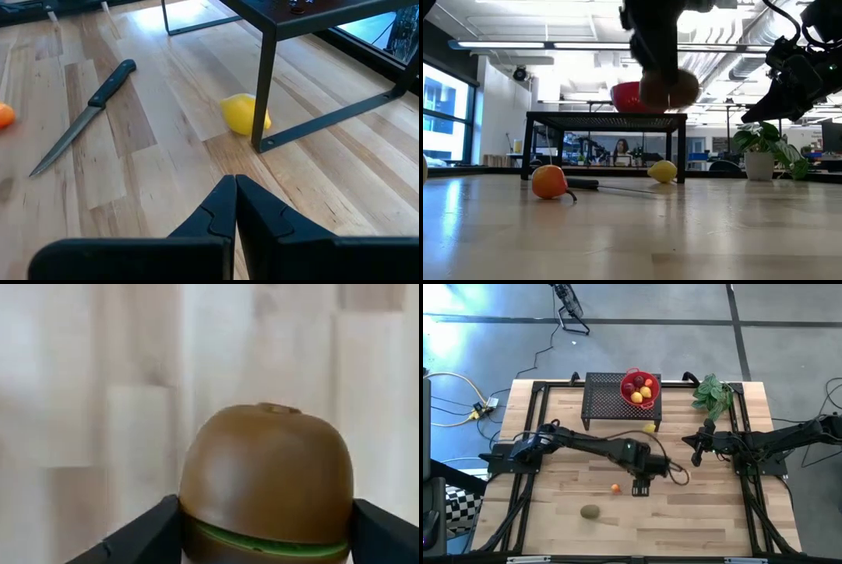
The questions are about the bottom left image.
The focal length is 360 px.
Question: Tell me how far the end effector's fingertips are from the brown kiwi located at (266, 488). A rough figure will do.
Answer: 2 cm

